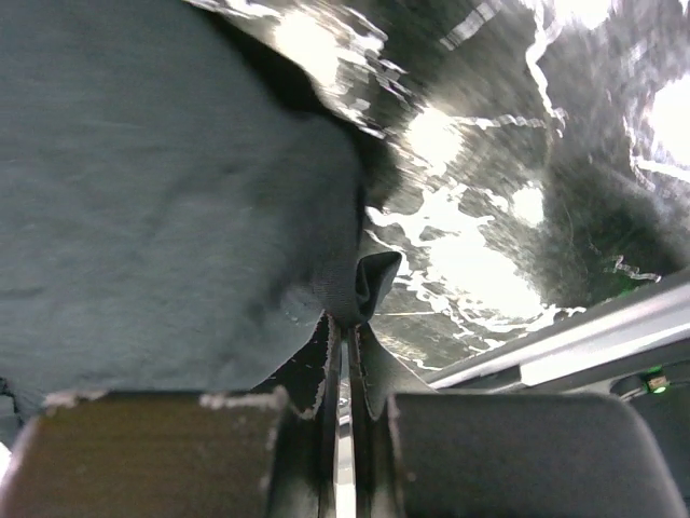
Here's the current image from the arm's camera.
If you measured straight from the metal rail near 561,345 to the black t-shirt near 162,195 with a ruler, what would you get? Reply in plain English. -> Straight-line distance, the metal rail near 561,345 to the black t-shirt near 162,195: 22.4 cm.
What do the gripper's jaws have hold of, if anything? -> The gripper is pinching the edge of a dark piece of fabric.
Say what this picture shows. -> A close view from a gripper shows its jaws at a piece of dark fabric lying on a shiny, dark marble-patterned surface.
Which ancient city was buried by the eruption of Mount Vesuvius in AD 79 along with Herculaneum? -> Pompeii was buried by that eruption.
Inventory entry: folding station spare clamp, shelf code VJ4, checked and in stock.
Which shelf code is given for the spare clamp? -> VJ4
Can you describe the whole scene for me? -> A dark grey or black cloth covers the left side of the view, with its edge gathered at the tips of two dark jaws. The surface beneath is glossy and dark with white veins and bright reflections of lights. A silvery metal bar runs along the lower right, with a small green light near it.
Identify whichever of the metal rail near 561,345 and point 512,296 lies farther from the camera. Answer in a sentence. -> Seen from the camera, of the metal rail near 561,345 and point 512,296 the further one is the metal rail near 561,345.
